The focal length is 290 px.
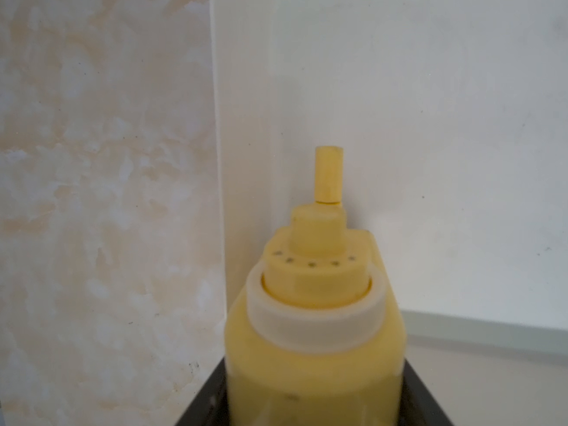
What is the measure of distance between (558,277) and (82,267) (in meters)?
0.267

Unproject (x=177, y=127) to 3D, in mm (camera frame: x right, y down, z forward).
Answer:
(-57, -43, 165)

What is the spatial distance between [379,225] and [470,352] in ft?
0.244

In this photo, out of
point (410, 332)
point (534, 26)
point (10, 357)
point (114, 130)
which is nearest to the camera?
point (534, 26)

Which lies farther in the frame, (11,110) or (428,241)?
(11,110)

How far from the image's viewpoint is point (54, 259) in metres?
0.211

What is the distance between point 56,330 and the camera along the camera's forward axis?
0.225 meters

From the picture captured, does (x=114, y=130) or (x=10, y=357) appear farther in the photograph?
(x=10, y=357)

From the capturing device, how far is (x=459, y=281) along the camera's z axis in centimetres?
13.3

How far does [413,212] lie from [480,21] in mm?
79

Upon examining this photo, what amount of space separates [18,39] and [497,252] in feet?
0.912

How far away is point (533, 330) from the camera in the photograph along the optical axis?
0.421 ft

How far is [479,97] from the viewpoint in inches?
4.52

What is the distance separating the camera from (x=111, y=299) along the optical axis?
20.5 centimetres

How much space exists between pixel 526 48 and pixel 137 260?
0.734 ft

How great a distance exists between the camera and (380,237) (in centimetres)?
14.0

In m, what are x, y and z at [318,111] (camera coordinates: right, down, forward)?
(0.017, -0.045, 0.137)

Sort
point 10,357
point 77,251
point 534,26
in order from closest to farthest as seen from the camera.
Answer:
point 534,26
point 77,251
point 10,357

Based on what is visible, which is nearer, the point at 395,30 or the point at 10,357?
the point at 395,30

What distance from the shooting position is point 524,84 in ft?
0.358

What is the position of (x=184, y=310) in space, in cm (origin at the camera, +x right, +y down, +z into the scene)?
(-6.0, 5.6, 18.9)

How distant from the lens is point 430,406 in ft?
0.227

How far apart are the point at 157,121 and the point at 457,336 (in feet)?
0.623
